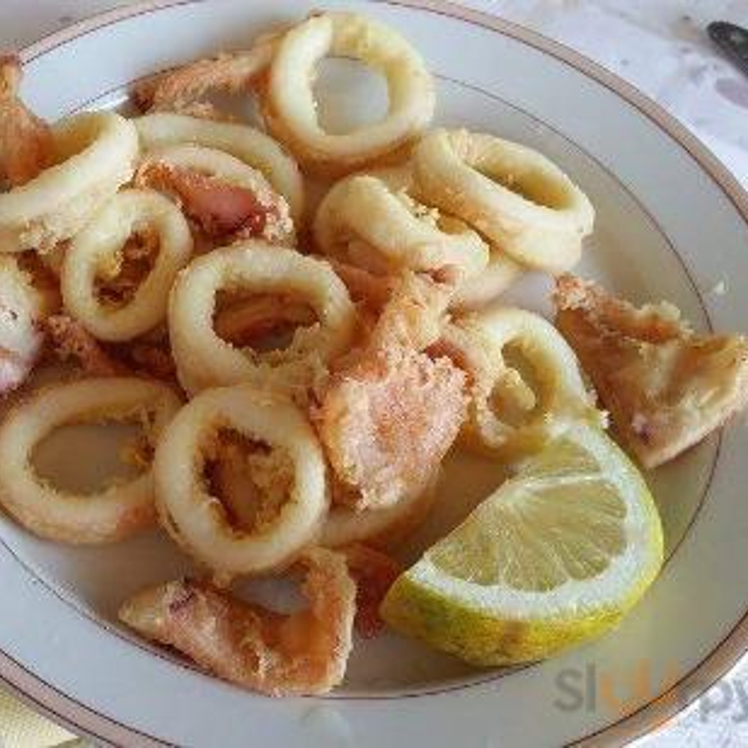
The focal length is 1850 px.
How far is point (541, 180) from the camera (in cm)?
51.5
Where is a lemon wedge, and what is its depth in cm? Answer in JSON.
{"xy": [538, 557], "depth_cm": 43.4}
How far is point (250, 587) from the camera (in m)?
0.464
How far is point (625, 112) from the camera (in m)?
0.534
